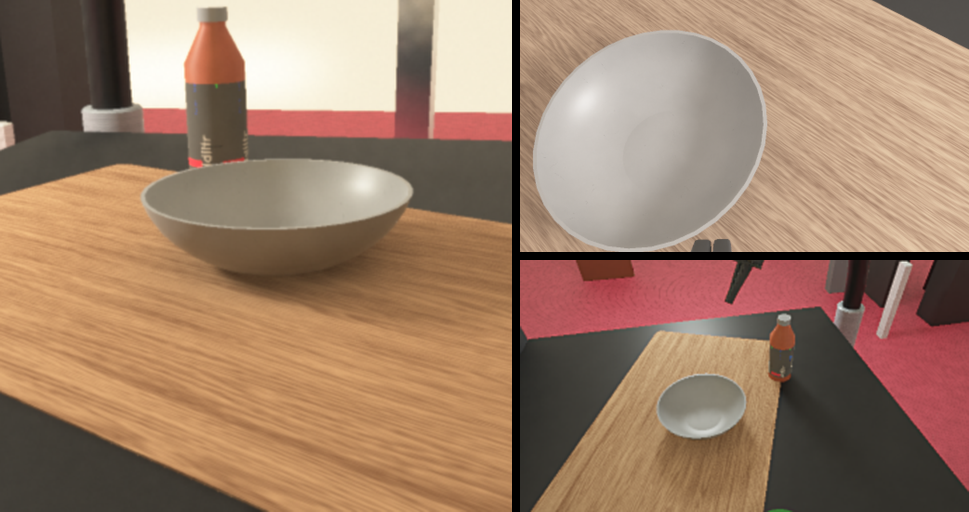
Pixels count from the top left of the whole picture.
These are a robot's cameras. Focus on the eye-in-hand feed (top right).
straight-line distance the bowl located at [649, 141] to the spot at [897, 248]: 22.8 centimetres
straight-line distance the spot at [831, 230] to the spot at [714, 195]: 9.8 centimetres
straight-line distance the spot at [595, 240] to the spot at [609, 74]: 15.8 centimetres
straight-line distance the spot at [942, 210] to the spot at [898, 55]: 14.6 centimetres
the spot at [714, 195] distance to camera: 34.4 centimetres
